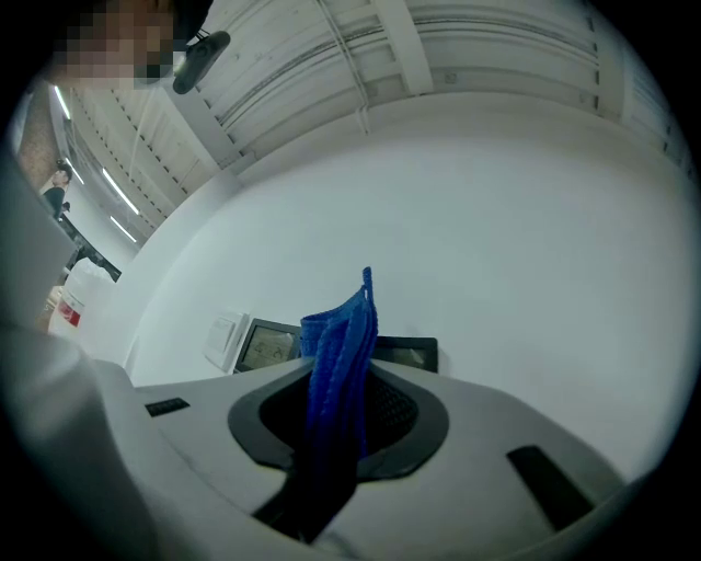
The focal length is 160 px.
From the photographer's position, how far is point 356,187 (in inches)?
12.25

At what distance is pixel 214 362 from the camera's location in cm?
18.7

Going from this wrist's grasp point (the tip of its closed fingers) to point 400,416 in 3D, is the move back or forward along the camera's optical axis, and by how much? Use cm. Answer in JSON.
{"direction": "back", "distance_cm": 4.0}

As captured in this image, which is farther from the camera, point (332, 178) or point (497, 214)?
point (332, 178)

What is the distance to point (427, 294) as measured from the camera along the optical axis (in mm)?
135

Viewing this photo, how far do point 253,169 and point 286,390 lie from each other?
154.8cm

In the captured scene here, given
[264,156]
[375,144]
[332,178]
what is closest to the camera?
[332,178]

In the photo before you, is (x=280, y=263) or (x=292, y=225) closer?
(x=280, y=263)

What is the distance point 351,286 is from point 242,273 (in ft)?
0.787

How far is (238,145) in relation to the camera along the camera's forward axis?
1207 millimetres

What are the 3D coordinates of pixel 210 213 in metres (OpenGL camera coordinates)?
(-1.097, 0.510, -1.010)

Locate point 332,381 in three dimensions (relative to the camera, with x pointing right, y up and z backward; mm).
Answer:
(-10, -53, -77)

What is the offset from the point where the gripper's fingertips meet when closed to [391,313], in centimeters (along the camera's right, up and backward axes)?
(4.2, 2.2, -3.3)

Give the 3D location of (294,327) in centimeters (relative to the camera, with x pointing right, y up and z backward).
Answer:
(-5.8, -4.9, -15.9)

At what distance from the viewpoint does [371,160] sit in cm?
38.4

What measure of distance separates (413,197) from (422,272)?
14.2 cm

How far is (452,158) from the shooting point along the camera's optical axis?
260mm

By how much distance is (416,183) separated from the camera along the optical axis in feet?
0.812

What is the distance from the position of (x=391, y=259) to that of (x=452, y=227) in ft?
0.264

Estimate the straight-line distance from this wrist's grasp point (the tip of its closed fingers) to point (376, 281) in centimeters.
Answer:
8.5

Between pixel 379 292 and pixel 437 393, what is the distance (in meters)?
0.105

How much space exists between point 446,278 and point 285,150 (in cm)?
128.9

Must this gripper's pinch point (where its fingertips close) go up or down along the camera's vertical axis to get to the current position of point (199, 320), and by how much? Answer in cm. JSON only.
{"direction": "down", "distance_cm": 3.6}

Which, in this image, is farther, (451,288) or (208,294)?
(208,294)

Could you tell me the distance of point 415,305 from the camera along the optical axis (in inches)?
5.30

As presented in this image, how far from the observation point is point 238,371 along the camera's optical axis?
0.495 feet

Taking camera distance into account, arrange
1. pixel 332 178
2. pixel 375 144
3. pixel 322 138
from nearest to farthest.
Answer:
1. pixel 332 178
2. pixel 375 144
3. pixel 322 138
